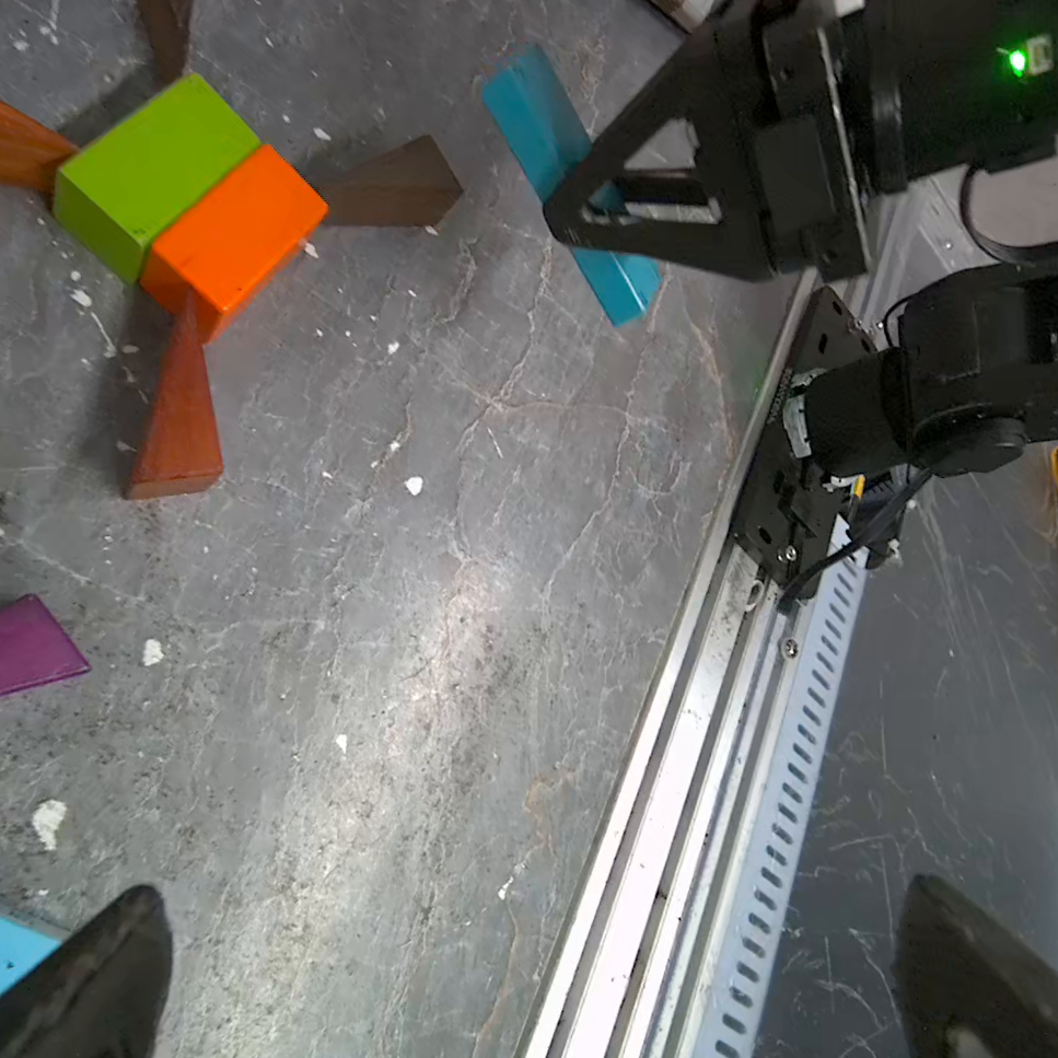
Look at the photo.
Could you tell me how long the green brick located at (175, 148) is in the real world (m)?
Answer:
0.064
